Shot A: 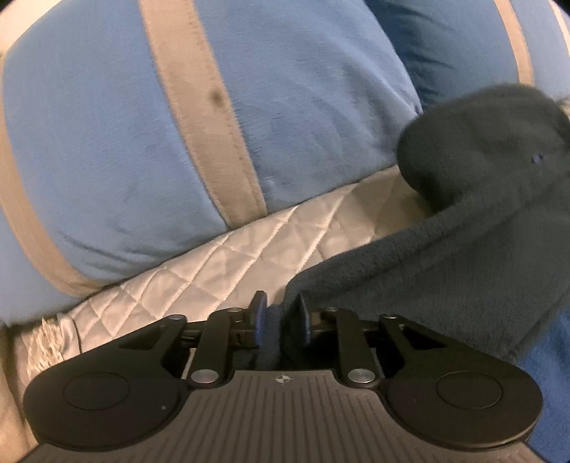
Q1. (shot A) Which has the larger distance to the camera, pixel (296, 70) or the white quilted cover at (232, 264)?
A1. The white quilted cover at (232, 264) is the more distant one.

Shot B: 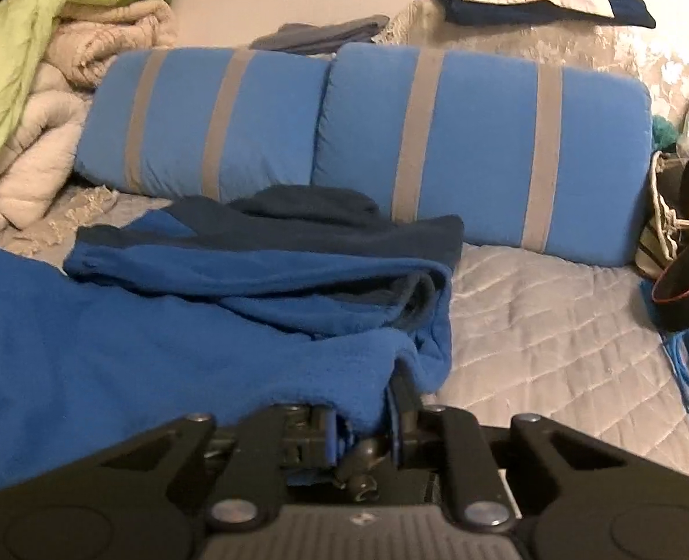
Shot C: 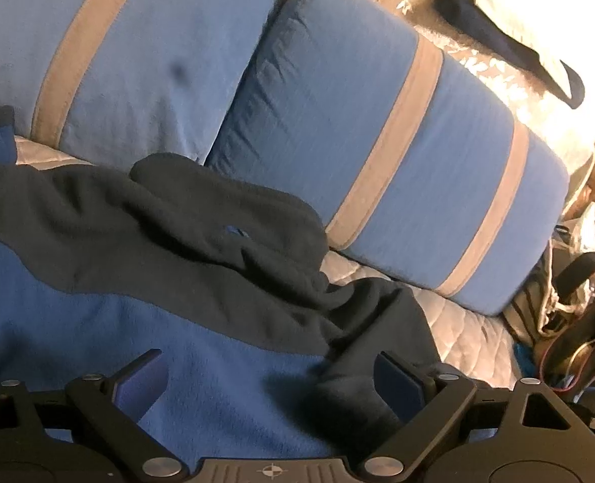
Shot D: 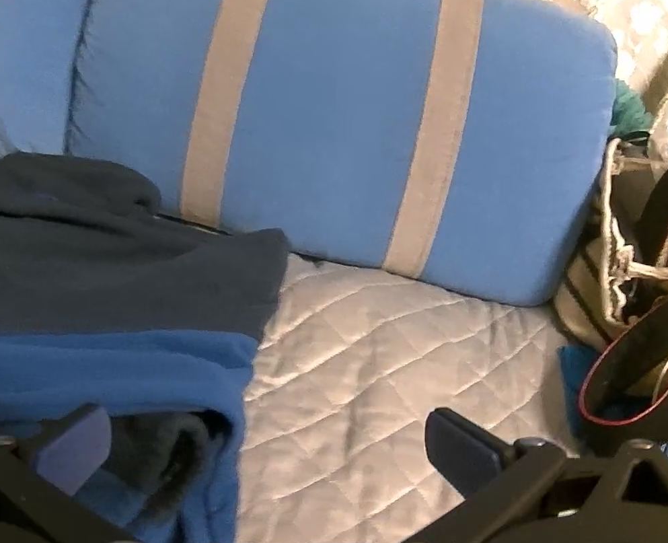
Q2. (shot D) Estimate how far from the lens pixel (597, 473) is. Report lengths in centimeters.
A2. That's 7.8 centimeters.

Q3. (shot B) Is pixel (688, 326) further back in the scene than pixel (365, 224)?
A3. No.

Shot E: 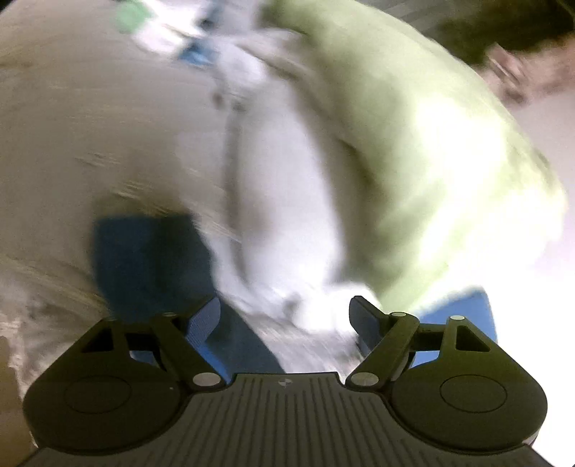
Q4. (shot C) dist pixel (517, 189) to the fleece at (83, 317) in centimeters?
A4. Somewhere around 53.5 centimeters.

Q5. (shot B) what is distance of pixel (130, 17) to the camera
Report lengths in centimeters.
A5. 92.4 centimeters.

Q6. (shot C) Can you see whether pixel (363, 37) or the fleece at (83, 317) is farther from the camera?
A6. The farther one is pixel (363, 37).

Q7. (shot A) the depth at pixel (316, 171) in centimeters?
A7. Somewhere near 20.8 centimeters.

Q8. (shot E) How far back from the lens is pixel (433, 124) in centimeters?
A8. Its depth is about 17.9 centimeters.

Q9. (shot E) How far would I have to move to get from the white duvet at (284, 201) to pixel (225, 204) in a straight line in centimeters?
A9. I'd say 8.9 centimeters.

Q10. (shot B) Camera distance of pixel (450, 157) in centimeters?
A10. That's 66.6 centimeters.

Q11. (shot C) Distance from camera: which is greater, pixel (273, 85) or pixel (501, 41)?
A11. Pixel (501, 41) is farther.

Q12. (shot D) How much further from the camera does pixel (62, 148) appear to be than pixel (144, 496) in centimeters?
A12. Just about 25.7 centimeters.

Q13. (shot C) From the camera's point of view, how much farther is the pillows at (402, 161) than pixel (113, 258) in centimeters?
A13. It's 18.2 centimeters deeper.

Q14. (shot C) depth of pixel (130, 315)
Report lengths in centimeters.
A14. I'd estimate 20.7 centimeters.

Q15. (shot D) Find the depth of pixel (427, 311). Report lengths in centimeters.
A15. Depth: 47.7 centimeters.

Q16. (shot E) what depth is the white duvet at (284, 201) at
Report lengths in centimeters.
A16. Depth: 27.2 centimeters.

